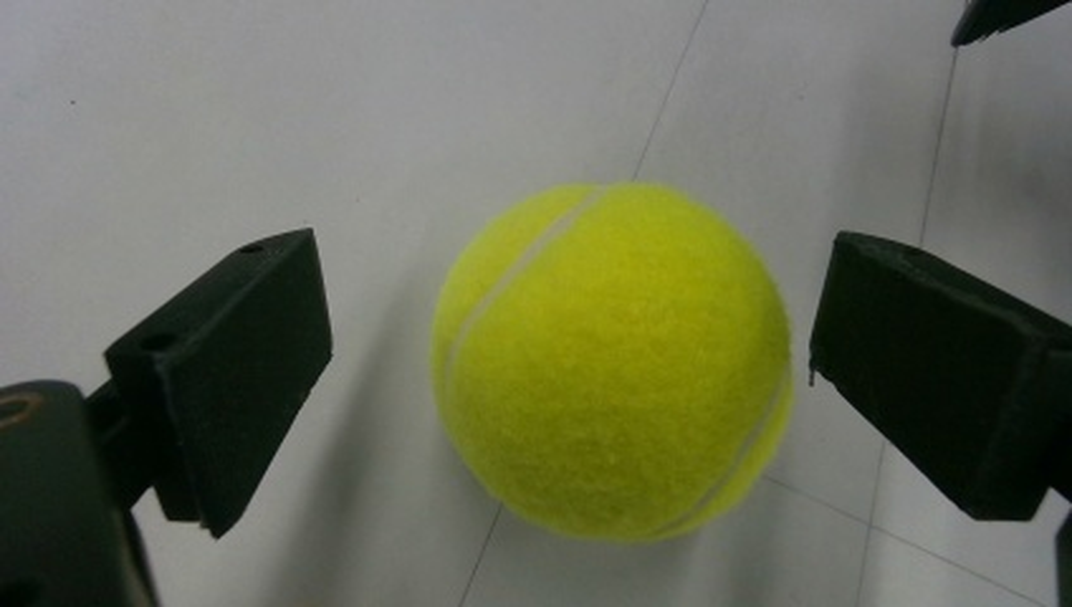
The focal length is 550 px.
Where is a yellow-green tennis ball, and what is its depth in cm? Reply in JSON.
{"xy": [613, 330], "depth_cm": 7.6}
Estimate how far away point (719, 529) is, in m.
0.135
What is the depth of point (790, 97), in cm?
18.5
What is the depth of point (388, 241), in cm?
14.0
